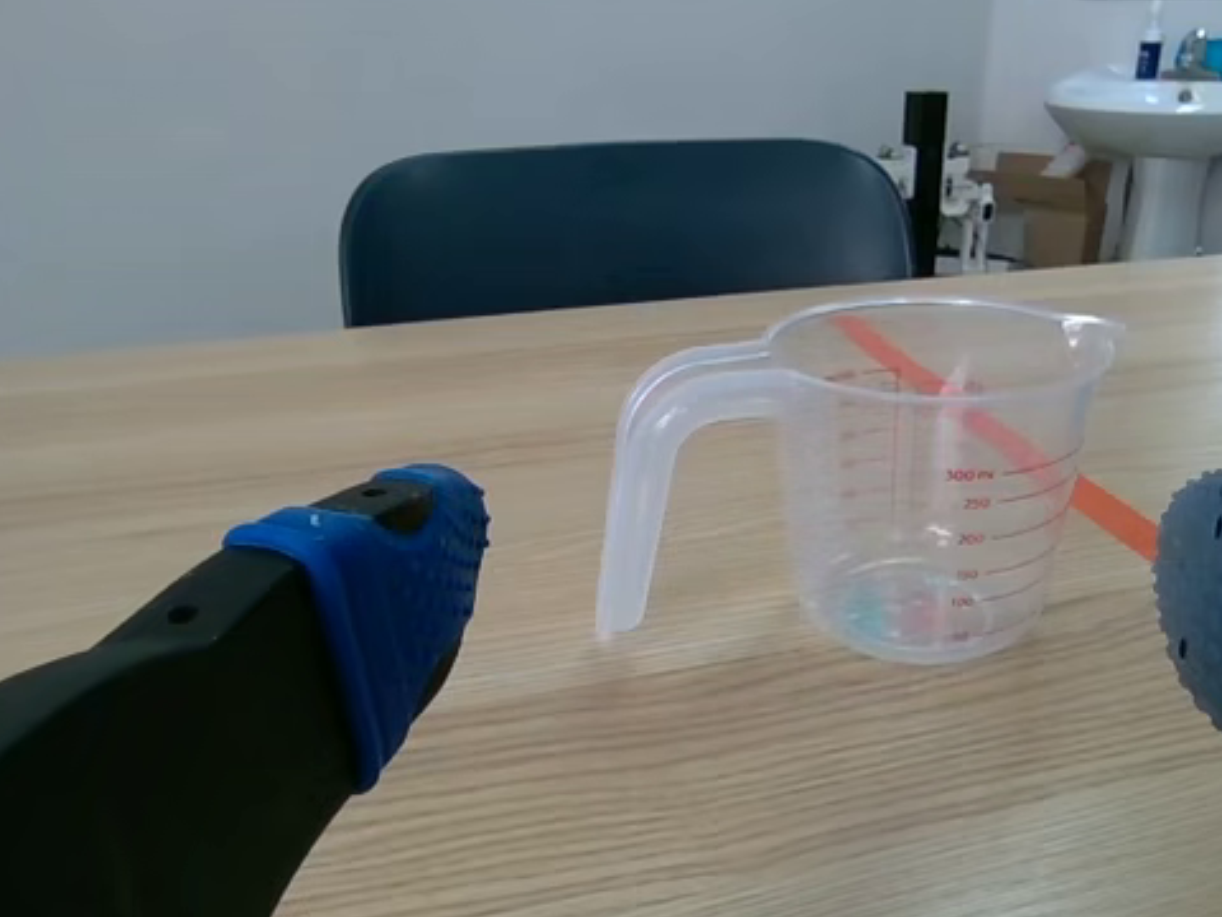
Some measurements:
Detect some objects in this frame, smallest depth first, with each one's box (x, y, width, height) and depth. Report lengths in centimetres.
1. clear plastic measuring cup: [598, 298, 522, 364]; 23.8 cm
2. red tape strip: [835, 316, 323, 247]; 36.1 cm
3. dark blue chair: [341, 140, 573, 186]; 72.5 cm
4. metal faucet: [1161, 28, 58, 54]; 234.3 cm
5. soap dispenser bottle: [1135, 0, 28, 82]; 237.0 cm
6. cardboard box: [973, 153, 140, 114]; 246.1 cm

